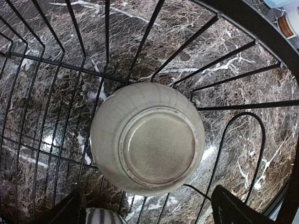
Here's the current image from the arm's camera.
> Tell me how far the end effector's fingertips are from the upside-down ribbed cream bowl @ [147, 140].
38 mm
